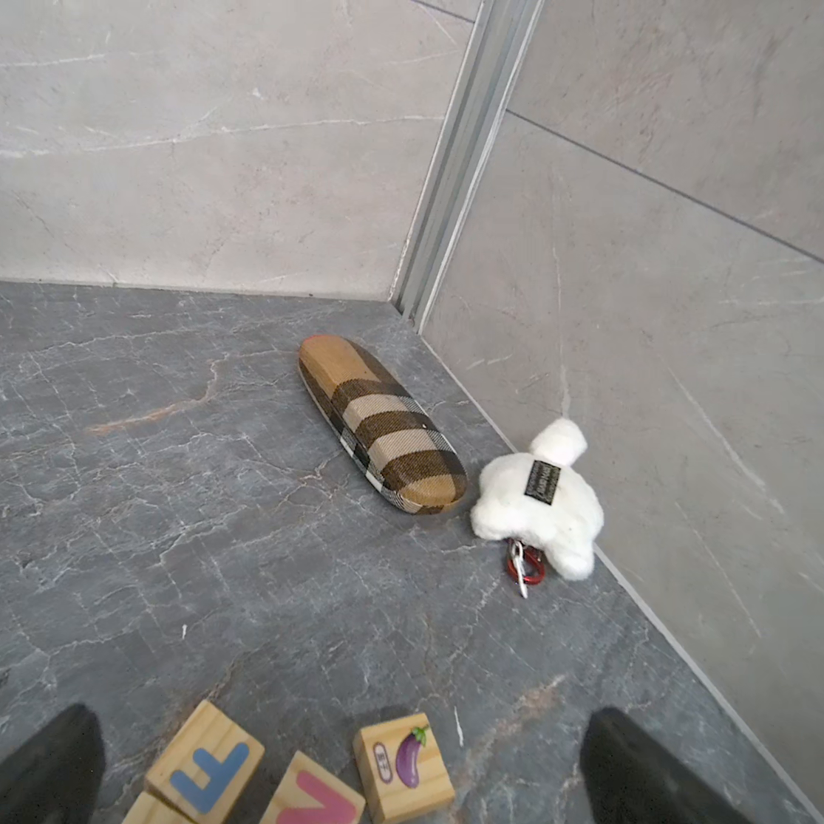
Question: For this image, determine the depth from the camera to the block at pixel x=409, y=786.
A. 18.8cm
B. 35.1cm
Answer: A. 18.8cm

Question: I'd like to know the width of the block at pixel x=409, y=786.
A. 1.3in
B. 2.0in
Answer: A. 1.3in

